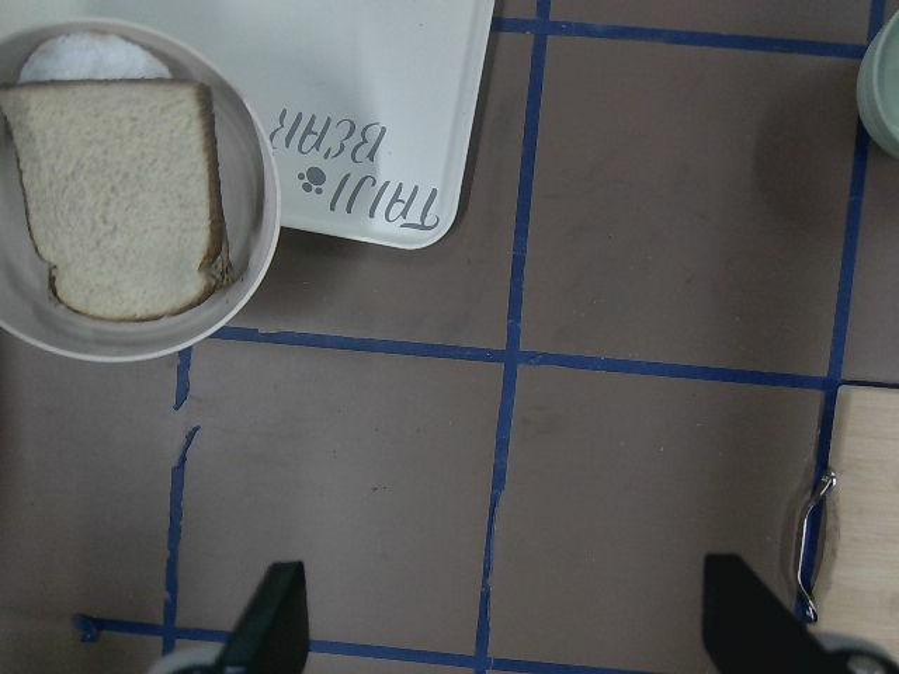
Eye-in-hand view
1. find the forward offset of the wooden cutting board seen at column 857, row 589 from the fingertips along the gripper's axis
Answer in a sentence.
Only counting the approach direction, the wooden cutting board seen at column 857, row 589 is forward of the fingertip plane by 30.1 cm.
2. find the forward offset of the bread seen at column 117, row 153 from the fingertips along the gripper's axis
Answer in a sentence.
Only counting the approach direction, the bread seen at column 117, row 153 is forward of the fingertip plane by 23.9 cm.
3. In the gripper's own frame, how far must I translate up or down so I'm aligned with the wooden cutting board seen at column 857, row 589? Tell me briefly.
Move 16.1 cm down.
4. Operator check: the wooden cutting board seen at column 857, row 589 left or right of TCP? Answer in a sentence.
The lateral correction needed for the wooden cutting board seen at column 857, row 589 is to the right.
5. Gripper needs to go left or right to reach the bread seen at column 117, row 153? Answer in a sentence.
In the photo, the bread seen at column 117, row 153 is found to the left of the gripper.
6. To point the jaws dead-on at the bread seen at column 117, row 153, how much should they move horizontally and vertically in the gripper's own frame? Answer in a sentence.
It's 20.9 cm left and 14.0 cm up in the gripper's frame.
